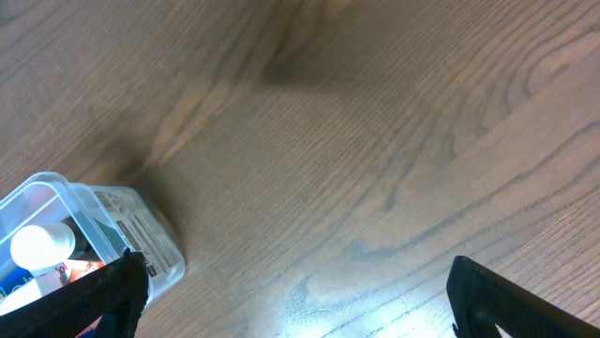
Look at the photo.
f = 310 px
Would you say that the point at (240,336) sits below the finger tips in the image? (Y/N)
Y.
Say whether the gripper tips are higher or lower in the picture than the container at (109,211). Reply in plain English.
The gripper tips are lower in the picture.
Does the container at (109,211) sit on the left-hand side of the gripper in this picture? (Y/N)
Y
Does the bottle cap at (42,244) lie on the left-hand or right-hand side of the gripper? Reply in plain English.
The side of the gripper that the bottle cap at (42,244) is on is the left.
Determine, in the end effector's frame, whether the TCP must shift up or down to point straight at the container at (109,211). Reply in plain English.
For pointing at the container at (109,211), the required vertical shift in the tool frame is down.
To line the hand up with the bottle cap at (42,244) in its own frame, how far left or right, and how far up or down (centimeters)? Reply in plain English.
The in-plane displacement from the gripper axis to the bottle cap at (42,244) amounts to 16.8 centimeters left and 5.7 centimeters down.
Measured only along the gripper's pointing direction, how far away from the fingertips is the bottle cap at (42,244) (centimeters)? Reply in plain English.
Moving straight along its axis, the tool tip reaches the level of the bottle cap at (42,244) after 8.6 centimeters.
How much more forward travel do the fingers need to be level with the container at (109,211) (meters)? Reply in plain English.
In the pointing direction, the distance still to close between the jaws and the container at (109,211) is 0.135 meters.
